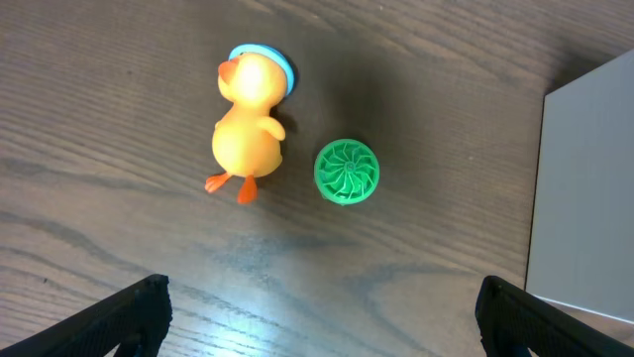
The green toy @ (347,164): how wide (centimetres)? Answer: 5.0 centimetres
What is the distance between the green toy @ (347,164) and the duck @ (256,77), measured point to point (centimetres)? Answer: 9.3 centimetres
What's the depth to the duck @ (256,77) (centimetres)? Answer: 23.6 centimetres
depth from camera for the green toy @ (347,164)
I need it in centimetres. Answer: 24.9 centimetres
